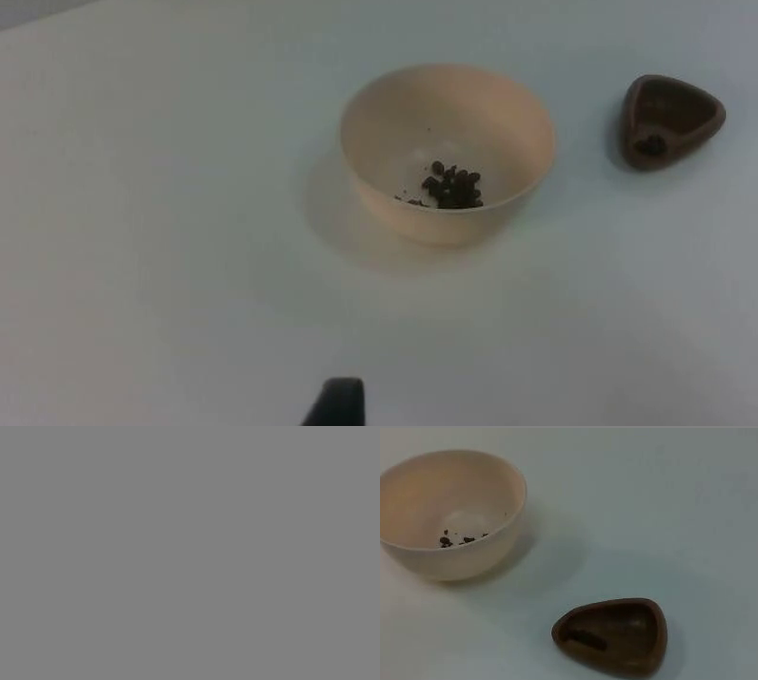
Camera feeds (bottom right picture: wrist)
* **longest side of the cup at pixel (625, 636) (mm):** 94
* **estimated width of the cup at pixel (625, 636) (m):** 0.064
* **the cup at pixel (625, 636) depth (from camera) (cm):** 49.3
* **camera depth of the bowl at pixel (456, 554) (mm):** 486
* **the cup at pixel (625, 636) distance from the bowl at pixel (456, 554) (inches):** 6.2
